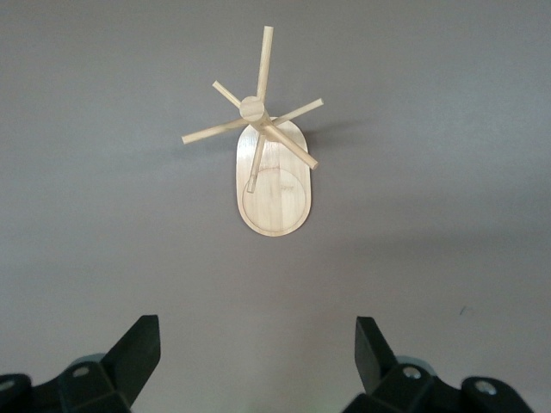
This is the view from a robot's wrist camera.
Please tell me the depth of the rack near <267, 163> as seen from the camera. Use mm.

611mm

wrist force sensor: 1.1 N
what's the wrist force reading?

1.1 N

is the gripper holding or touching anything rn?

no, nothing

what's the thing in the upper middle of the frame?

a wooden rack with pegs on an oval base

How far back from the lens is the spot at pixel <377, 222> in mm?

628mm

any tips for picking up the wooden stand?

grip it gently, don't snap the thin pegs

